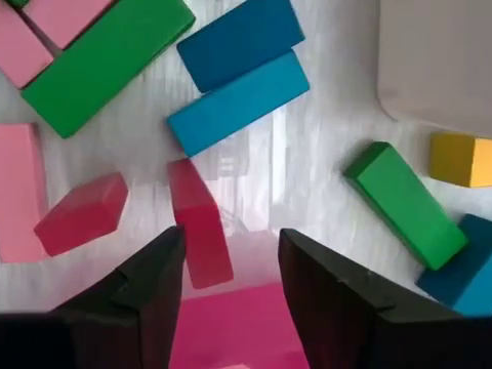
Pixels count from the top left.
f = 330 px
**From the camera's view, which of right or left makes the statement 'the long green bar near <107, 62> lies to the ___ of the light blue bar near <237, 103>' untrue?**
right

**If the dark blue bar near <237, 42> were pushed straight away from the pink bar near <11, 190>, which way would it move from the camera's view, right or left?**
right

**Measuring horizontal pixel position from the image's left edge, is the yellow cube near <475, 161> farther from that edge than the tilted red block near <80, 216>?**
yes

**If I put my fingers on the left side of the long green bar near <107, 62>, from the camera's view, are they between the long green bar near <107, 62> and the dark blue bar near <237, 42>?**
no

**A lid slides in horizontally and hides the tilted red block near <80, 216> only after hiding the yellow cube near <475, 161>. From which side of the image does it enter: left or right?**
right

